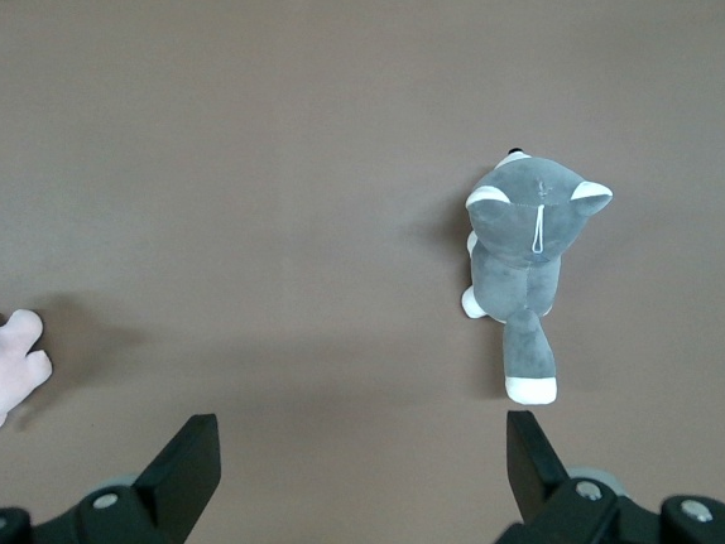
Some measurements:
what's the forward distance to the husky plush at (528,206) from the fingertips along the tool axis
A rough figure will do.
I'd say 31cm.
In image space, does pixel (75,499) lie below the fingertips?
Yes.
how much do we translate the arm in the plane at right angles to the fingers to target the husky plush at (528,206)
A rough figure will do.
14cm right and 6cm up.
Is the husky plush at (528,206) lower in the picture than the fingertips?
No.
